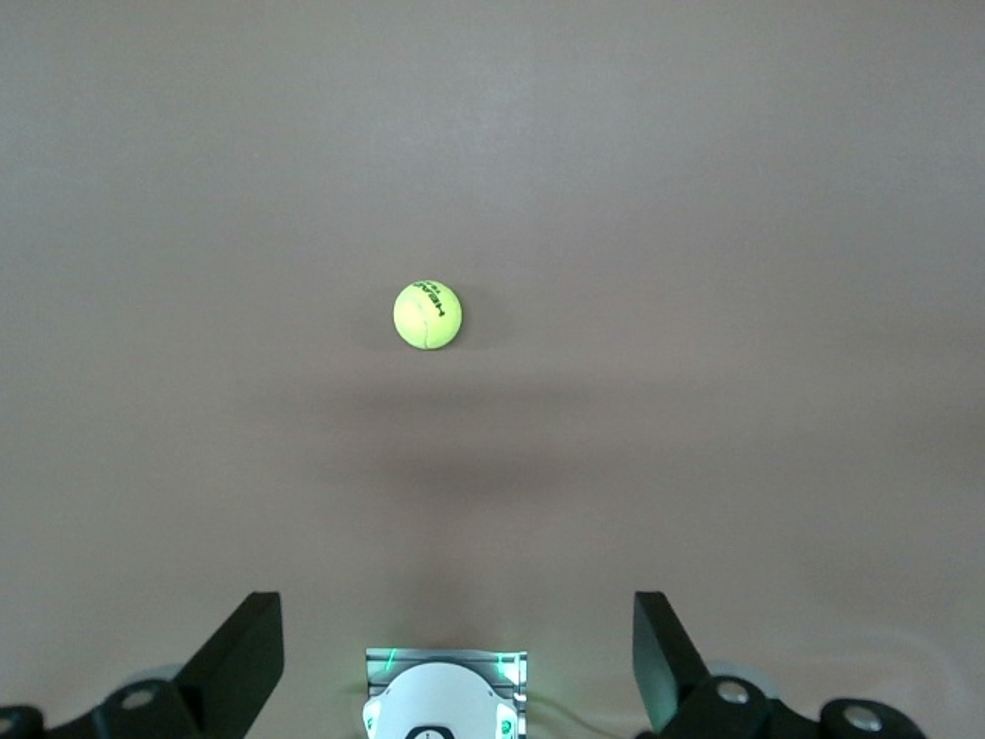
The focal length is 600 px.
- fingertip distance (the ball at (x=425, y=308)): 42.1 cm.
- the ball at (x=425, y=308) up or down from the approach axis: Up.
